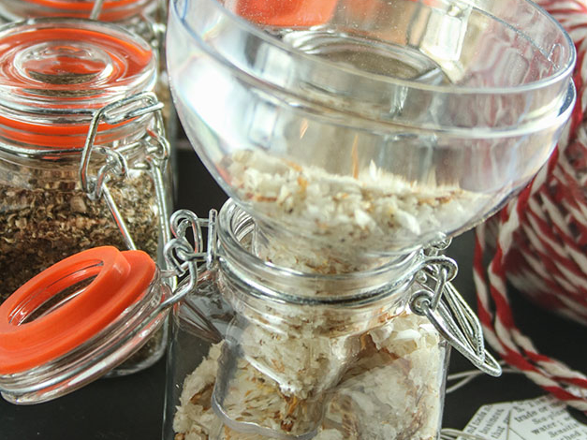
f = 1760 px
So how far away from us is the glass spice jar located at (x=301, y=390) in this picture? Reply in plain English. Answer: It's 30.8 centimeters away.
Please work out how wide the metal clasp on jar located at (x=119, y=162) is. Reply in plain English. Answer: Approximately 1.6 centimeters.
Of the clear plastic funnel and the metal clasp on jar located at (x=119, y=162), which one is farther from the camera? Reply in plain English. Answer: That would be the metal clasp on jar.
